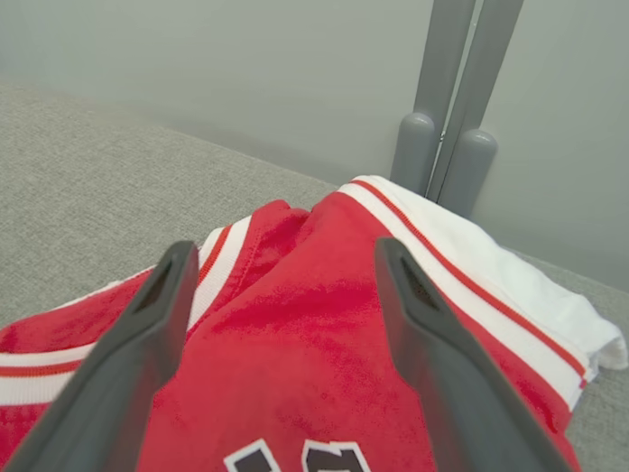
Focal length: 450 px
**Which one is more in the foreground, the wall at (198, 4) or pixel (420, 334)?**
pixel (420, 334)

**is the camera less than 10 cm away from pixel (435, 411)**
Yes.

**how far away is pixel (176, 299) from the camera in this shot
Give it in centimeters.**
Approximately 8.8 cm.

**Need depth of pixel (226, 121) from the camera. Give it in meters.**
It's about 0.637 m away.

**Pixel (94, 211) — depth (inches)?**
Around 10.0 in.

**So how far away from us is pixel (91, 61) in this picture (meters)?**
Depth: 0.676 m.

